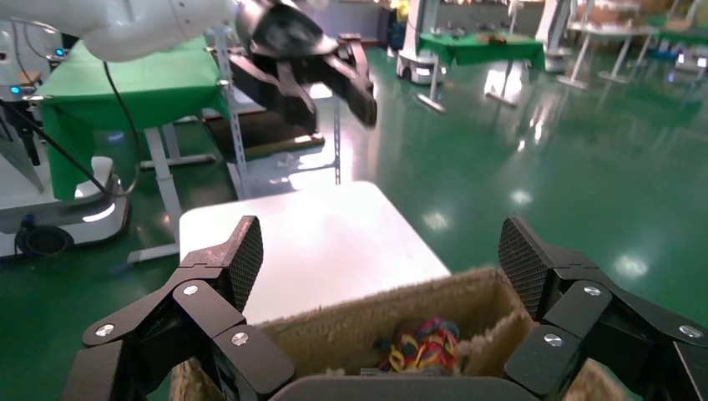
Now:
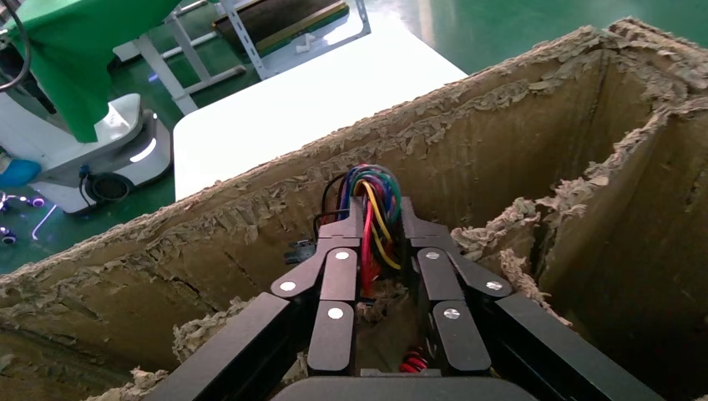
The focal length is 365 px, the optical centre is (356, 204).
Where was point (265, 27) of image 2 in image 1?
[252, 137]
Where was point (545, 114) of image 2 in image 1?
[471, 300]
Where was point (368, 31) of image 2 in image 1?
[337, 165]
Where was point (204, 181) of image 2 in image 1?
hidden
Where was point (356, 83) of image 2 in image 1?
[338, 220]
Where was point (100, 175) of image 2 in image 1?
[42, 226]
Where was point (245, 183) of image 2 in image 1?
[336, 311]
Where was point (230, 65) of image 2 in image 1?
[201, 151]
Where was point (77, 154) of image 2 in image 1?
[27, 202]
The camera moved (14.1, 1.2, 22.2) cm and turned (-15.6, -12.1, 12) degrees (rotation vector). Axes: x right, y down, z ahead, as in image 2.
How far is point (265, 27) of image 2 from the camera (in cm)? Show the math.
Same point in image 1: (252, 137)
Lens distortion: small
Without the rotation = (252, 137) rotated by (15.6, 12.1, -12) degrees = (304, 49)
Shift in x = 304 − 265 = 39 px
Pixels from centre = 304 − 356 = -52 px
Depth = (focal length × move right − pixels from centre × move ahead) ÷ shift = (365 × 14.1 − (-52) × 22.2) ÷ 39 = (5146.5 − (-1154.4)) ÷ 39 = 6300.9 ÷ 39 = 161.6 cm
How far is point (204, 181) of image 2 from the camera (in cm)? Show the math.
Same point in image 1: hidden, so can't triangulate
Depth by eye ≈ 68.5 cm
